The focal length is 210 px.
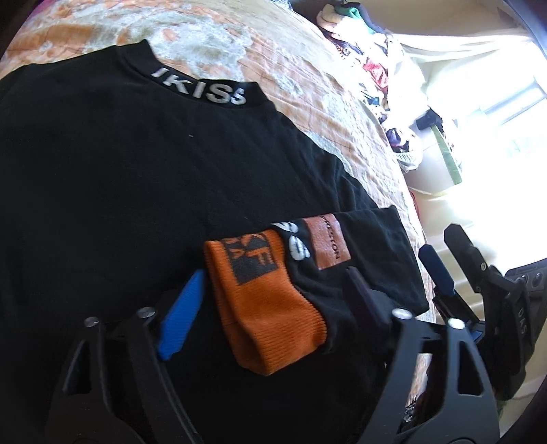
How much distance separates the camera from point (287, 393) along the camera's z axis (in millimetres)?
103

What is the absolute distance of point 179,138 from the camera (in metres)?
0.126

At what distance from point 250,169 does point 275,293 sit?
3.56 inches

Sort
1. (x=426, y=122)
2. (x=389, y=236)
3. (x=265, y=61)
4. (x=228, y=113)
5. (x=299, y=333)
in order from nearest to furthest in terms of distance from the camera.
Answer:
(x=299, y=333), (x=228, y=113), (x=389, y=236), (x=265, y=61), (x=426, y=122)

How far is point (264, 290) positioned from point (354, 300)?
51 millimetres

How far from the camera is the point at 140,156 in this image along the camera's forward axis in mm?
104

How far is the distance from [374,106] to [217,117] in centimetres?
156.3

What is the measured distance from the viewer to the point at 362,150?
336 millimetres

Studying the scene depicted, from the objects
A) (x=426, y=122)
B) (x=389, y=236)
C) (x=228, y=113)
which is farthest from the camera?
(x=426, y=122)

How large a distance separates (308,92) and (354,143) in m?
0.119

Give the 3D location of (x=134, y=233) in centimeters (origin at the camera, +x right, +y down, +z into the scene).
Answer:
(-7.2, 0.8, 9.2)

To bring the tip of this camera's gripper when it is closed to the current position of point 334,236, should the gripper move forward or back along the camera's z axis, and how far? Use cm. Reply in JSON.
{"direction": "forward", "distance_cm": 4.7}

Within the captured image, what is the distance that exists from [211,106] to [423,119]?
6.416 ft

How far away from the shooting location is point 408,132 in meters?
1.241

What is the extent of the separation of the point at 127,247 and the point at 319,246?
0.135m

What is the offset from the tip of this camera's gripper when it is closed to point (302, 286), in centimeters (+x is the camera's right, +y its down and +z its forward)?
(2.1, 1.4, 1.3)

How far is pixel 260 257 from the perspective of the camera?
0.126m

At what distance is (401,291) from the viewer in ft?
0.596

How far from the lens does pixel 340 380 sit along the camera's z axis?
0.423 feet

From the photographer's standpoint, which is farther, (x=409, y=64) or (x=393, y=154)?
(x=409, y=64)

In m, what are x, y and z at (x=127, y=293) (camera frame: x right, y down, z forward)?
(-0.072, 0.038, 0.081)

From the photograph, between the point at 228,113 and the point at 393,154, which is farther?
the point at 393,154

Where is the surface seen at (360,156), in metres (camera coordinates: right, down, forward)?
(0.144, -0.101, 0.316)

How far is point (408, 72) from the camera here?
1117 millimetres

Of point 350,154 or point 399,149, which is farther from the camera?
point 399,149

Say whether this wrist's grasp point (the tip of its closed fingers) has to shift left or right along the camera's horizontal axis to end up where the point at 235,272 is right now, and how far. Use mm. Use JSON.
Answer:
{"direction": "left", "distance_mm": 20}

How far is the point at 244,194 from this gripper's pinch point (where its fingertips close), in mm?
56
